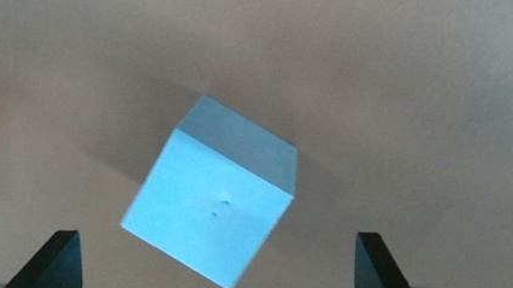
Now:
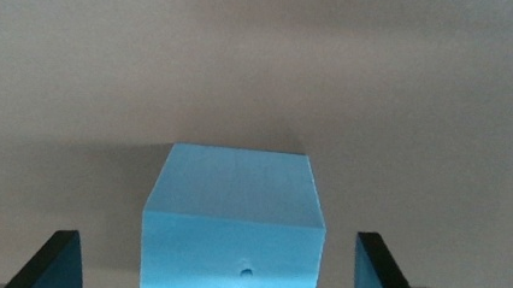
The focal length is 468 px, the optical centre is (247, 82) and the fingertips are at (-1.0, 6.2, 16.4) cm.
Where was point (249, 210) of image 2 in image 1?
[246, 161]
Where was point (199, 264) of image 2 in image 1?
[195, 183]
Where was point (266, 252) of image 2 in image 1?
[245, 195]
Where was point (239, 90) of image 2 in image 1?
[268, 78]
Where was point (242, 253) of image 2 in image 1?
[228, 188]
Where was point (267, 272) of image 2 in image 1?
[239, 209]
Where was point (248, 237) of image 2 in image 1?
[237, 179]
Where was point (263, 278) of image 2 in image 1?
[234, 212]
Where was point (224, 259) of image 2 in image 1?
[214, 187]
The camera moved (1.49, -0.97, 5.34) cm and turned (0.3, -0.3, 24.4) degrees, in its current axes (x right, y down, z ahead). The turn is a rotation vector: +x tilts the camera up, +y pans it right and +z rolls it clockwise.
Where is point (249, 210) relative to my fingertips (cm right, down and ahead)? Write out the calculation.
Same point in image 1: (246, 161)
Lens distortion: small
With the camera's turn undone = (246, 161) rotated by (-0.3, 0.3, -24.4) degrees = (282, 156)
Disparity in y = 156 - 210 = -54 px
Pixels from centre = 156 - 82 = 74 px
Depth = (focal length * move down - pixels from centre * move ahead) / disparity = (468 * (-0.97) - 74 * 5.34) / (-54) = (-453.96 - 395.16) / (-54) = -849.12 / (-54) = 15.7 cm
Right of the camera = (x - centre x) * depth / focal length = (249 - 247) * 15.7 / 468 = 0.1 cm
Down from the camera = (y - centre y) * depth / focal length = (210 - 82) * 15.7 / 468 = 4.3 cm
From the fingertips = (right, down, depth) - fingertips = (0.1, 4.3, 15.7) - (-1.0, 6.2, 16.4) = (1.1, -1.9, -0.7) cm
Would the fingertips close on that exact spot? no
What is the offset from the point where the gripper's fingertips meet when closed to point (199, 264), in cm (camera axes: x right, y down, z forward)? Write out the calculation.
Same point in image 1: (195, 183)
Lens distortion: small
With the camera's turn undone = (195, 183) rotated by (-0.3, 0.3, -24.4) degrees = (244, 197)
Disparity in y = 197 - 264 = -67 px
Pixels from centre = 197 - 82 = 115 px
Depth = (focal length * move down - pixels from centre * move ahead) / disparity = (468 * (-0.97) - 115 * 5.34) / (-67) = (-453.96 - 614.1) / (-67) = -1068.06 / (-67) = 15.9 cm
Right of the camera = (x - centre x) * depth / focal length = (199 - 247) * 15.9 / 468 = -1.6 cm
Down from the camera = (y - centre y) * depth / focal length = (264 - 82) * 15.9 / 468 = 6.2 cm
From the fingertips = (right, down, depth) - fingertips = (-1.6, 6.2, 15.9) - (-1.0, 6.2, 16.4) = (-0.6, 0.0, -0.5) cm
Would the fingertips close on that exact spot? yes
